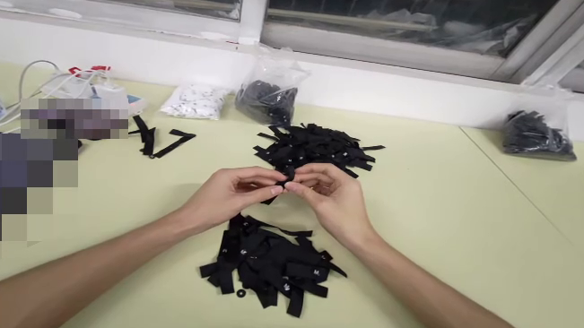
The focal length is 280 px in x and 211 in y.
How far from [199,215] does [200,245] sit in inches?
2.60

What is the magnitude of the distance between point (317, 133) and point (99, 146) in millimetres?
392

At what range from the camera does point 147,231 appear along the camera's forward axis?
0.322 metres

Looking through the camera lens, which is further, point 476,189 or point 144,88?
point 144,88

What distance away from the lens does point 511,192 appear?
0.561m

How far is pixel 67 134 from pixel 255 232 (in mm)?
453

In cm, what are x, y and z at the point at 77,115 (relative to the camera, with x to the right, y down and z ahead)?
(-41.9, -12.6, 51.6)

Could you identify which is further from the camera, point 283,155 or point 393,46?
point 393,46

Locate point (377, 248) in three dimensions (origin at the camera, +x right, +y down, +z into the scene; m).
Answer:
(0.093, 0.118, 0.343)

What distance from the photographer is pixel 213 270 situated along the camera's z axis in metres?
0.352

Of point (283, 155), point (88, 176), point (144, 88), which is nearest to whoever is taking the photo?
point (88, 176)

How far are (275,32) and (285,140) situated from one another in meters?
0.365

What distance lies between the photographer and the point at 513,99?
2.077 ft

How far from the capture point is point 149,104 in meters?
0.559

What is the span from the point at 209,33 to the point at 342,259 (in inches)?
25.22

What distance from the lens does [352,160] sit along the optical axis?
0.525 m

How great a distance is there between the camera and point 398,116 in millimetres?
739

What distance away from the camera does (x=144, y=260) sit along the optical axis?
1.056ft

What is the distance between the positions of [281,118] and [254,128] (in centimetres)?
6.2

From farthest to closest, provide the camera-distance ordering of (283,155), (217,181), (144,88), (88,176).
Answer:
1. (144,88)
2. (283,155)
3. (88,176)
4. (217,181)

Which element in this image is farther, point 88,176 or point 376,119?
point 376,119

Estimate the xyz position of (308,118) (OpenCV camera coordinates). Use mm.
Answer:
(38, -142, 638)

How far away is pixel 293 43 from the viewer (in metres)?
0.629
